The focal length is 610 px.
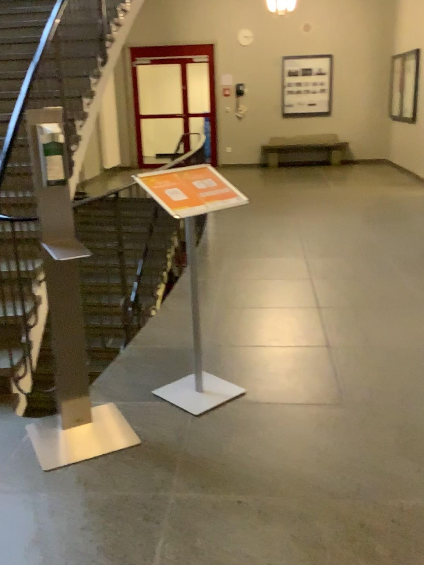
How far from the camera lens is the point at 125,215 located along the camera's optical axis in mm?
3548

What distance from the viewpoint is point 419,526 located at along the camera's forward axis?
1992 mm

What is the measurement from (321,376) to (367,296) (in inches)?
51.9

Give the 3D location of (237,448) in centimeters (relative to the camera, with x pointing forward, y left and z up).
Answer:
(248, -10, -67)

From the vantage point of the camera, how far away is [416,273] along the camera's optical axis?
4.65 metres

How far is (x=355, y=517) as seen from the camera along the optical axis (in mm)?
2044

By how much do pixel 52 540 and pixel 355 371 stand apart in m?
1.73

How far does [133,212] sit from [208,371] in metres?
1.09

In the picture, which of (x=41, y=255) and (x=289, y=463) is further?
(x=41, y=255)

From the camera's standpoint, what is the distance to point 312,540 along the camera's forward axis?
1.95 meters

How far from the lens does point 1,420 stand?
276cm

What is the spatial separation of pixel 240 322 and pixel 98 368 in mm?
1061

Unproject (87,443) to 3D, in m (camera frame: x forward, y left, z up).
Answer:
(2.51, 0.51, -0.66)

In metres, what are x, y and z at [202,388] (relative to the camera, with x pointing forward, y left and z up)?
(3.00, 0.04, -0.52)

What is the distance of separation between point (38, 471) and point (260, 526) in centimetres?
89

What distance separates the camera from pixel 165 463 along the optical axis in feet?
7.82

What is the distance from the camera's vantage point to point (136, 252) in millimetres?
3702

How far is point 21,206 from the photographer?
9.16ft

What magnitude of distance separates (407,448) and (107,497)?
1.17 m
